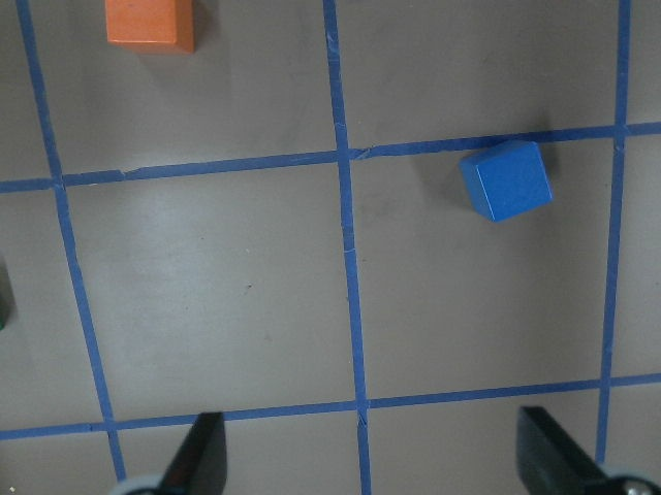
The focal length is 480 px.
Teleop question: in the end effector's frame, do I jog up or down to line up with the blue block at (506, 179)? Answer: up
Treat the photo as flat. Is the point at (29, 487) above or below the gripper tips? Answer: below
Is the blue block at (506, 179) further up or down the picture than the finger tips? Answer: up
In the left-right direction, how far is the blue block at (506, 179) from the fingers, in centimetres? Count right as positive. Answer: 12.0
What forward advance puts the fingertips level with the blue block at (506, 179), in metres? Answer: 0.218
